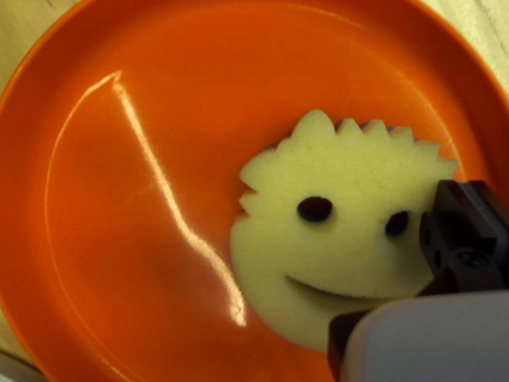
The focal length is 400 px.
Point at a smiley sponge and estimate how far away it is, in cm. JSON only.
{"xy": [337, 173], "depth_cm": 16.4}
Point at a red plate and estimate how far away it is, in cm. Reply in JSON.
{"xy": [125, 227], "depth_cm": 20.4}
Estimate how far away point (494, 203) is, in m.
0.133
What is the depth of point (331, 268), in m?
0.172
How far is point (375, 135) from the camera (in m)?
0.159
